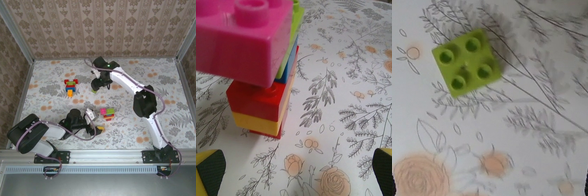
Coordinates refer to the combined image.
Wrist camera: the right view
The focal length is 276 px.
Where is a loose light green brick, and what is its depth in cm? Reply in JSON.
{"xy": [467, 62], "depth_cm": 15.6}
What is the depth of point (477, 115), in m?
0.179
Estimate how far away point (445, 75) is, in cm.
15.9
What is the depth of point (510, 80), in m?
0.175
